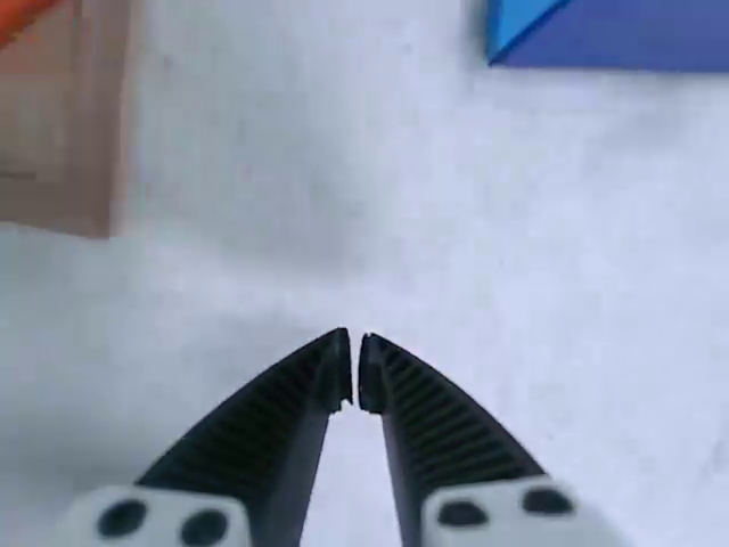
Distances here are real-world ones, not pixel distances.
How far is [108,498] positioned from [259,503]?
0.022 meters

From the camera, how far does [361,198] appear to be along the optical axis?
0.445 ft

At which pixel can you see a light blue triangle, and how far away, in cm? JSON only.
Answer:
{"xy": [518, 23], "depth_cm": 11.0}

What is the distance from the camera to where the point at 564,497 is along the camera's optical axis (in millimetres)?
77

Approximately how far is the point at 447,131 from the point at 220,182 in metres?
0.060

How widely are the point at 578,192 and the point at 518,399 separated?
6.5 cm

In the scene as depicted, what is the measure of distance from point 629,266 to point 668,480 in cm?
8.0

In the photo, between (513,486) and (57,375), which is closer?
(513,486)

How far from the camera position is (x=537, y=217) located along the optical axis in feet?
0.446

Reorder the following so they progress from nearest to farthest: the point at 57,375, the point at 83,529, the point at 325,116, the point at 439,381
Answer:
the point at 83,529
the point at 439,381
the point at 325,116
the point at 57,375

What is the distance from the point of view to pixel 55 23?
120mm

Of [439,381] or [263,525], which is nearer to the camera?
[263,525]

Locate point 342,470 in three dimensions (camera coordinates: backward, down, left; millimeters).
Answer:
(-170, 67, 5)

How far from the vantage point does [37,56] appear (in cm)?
12.2

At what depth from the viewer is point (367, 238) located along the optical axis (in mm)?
139

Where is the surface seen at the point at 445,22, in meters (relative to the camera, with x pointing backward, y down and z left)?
(-0.120, -0.056, -0.020)

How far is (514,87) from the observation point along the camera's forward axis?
4.90 inches

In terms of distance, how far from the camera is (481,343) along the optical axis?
0.151 metres
